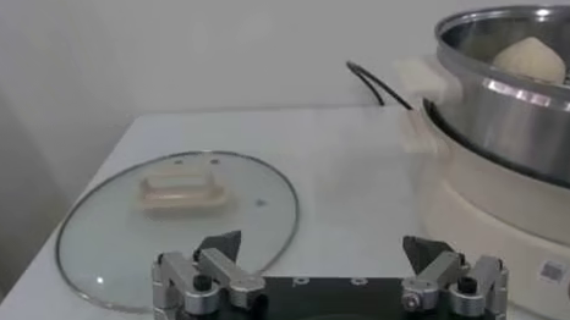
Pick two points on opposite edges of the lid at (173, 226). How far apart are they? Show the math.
Actual size ≈ 28.5 cm
Edges: (59, 269), (291, 183)
Size in pixels = √((291 - 59)² + (269 - 183)²) = 247 px
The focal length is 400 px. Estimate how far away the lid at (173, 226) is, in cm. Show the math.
Depth = focal length · actual size / size in pixels = 400 · 28.5 / 247 = 46.2 cm
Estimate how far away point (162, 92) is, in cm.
73.5
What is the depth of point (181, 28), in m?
0.680
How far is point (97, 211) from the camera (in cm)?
50.3
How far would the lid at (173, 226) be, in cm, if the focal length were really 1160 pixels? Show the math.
Depth = focal length · actual size / size in pixels = 1160 · 28.5 / 247 = 133.8 cm
